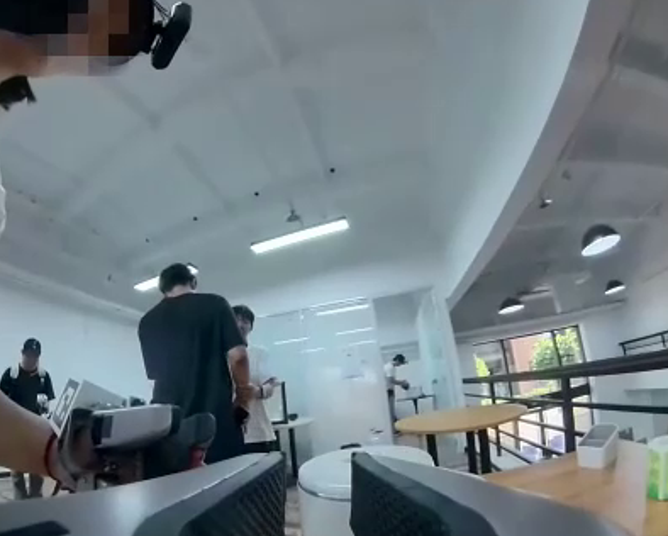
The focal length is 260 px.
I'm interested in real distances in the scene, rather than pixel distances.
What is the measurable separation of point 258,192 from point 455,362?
3.604 m

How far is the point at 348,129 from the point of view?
9.693 ft

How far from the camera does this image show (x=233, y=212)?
3.743 m

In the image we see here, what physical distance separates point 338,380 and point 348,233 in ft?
7.852

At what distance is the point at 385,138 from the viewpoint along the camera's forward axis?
3.097 m

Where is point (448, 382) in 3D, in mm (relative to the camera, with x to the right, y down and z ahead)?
(1619, 1508, 3165)

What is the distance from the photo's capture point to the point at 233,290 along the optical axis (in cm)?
445.9

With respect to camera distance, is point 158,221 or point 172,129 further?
point 158,221

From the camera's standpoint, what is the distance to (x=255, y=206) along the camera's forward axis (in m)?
3.695

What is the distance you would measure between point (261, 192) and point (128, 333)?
12.420 ft

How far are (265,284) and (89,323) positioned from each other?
3.347 m

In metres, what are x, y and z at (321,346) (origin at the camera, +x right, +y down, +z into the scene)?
(-0.183, 1.174, 3.704)

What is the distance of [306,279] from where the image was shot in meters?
4.250

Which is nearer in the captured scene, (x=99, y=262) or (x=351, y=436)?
(x=351, y=436)

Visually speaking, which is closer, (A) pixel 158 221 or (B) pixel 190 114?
(B) pixel 190 114

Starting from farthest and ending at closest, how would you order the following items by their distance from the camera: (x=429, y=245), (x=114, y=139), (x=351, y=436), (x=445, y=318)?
(x=429, y=245) → (x=445, y=318) → (x=351, y=436) → (x=114, y=139)

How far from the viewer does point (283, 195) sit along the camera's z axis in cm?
365.8

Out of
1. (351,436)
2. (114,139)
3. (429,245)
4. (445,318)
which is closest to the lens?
(114,139)

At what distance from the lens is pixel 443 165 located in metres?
2.890

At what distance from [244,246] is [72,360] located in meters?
3.584

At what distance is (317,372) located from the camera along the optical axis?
3.543 m

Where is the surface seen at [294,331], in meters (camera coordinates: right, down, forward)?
(-0.625, 0.988, 3.897)

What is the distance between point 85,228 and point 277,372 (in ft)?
13.126
